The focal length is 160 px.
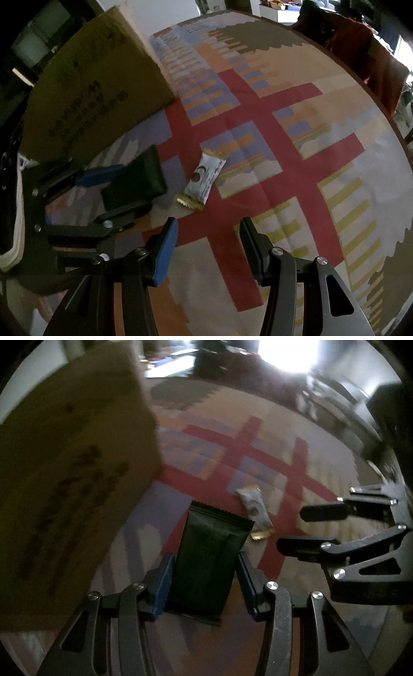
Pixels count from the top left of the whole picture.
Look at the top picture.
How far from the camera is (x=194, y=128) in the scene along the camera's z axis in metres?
0.169

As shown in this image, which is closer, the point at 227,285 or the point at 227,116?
the point at 227,285

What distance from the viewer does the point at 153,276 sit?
6.4cm

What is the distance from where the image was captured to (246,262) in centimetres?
11.9

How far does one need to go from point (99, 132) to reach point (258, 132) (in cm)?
19.7

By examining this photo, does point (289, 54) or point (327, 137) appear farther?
point (289, 54)

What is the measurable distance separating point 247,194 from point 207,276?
0.270 feet

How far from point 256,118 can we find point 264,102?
27 mm

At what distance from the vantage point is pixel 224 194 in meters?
0.140

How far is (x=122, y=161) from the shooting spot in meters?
0.184

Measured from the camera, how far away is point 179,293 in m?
0.122

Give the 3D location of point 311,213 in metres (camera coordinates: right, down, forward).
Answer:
(0.089, 0.030, 0.116)

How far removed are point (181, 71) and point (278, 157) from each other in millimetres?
200

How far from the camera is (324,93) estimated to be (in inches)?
5.59

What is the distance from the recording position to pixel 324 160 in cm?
12.4

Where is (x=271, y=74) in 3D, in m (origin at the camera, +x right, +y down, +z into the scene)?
(0.083, -0.138, 0.168)

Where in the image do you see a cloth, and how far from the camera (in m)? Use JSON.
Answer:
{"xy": [283, 129], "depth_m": 0.143}
